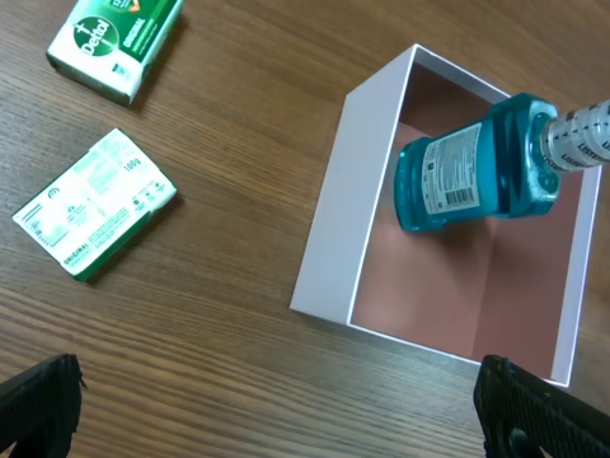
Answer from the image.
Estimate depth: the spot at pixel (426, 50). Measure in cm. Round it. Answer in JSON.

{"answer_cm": 28}

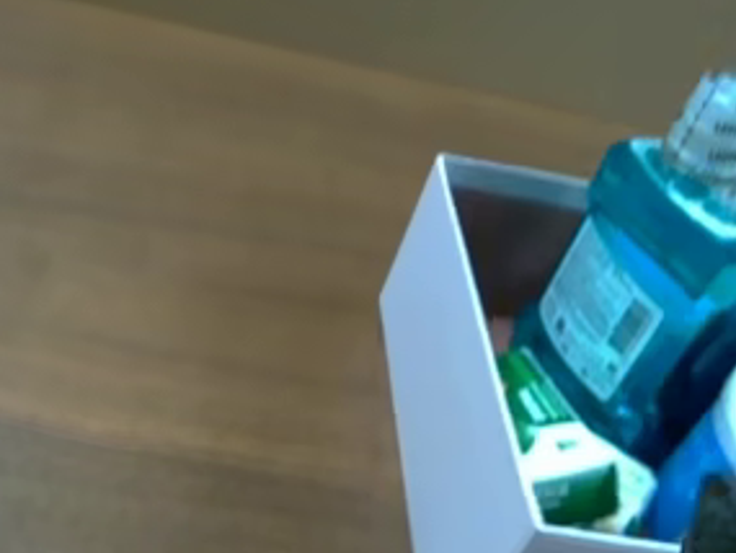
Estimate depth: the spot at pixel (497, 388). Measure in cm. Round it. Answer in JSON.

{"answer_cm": 28}

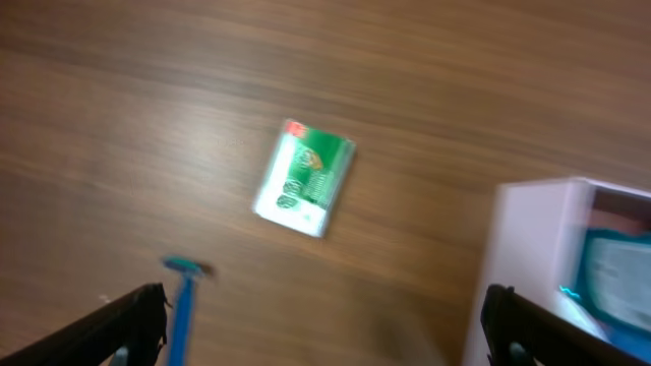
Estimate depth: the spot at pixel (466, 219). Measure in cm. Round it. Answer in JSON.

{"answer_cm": 30}

